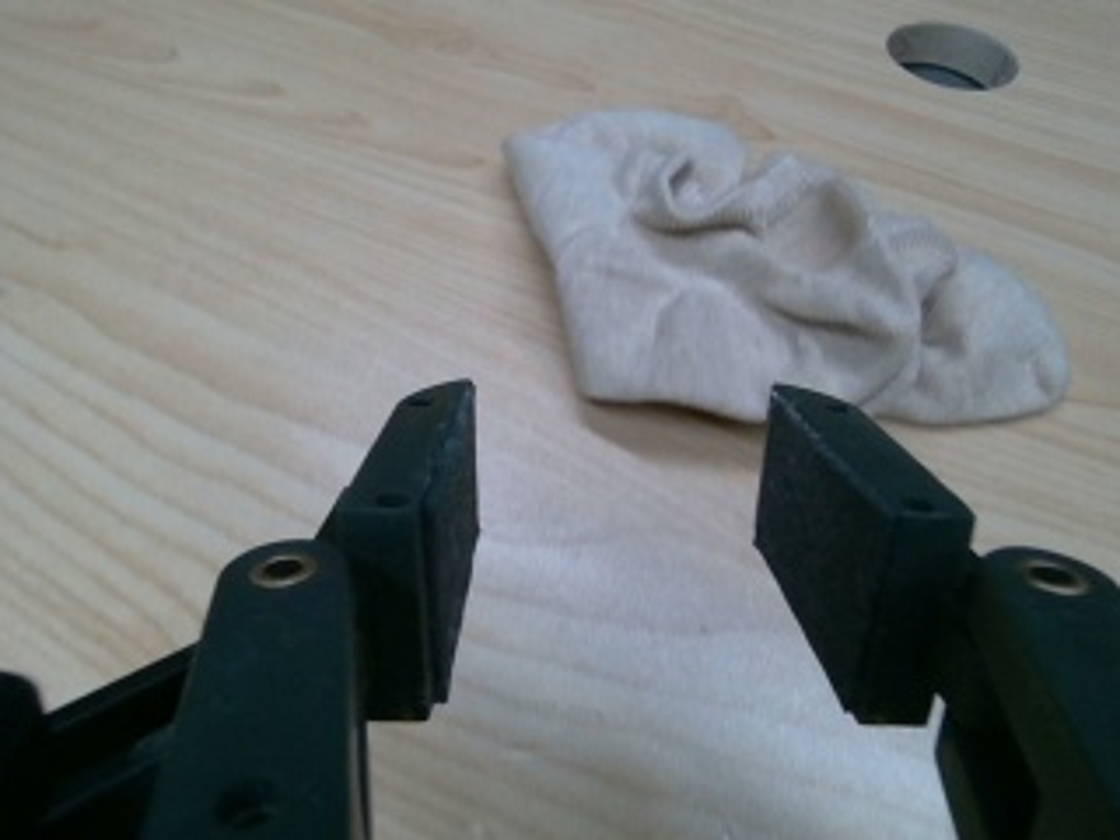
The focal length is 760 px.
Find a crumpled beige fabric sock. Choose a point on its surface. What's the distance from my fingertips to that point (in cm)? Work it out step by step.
Where the fingertips would meet: pixel (618, 463), depth ≈ 11.2 cm
Crumpled beige fabric sock: pixel (778, 264), depth ≈ 18.1 cm
Ahead = object depth - fingertip depth = 18.1 - 11.2 = 6.9 cm
Right of the fingertips ≈ 4.4 cm
Down from the fingertips ≈ -4.4 cm
Distance = √(ahead² + right² + down²) = √(6.9² + 4.4² + (-4.4)²) = 9.3 cm
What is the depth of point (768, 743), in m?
0.146
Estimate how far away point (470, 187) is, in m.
0.242
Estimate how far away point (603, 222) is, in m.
0.199
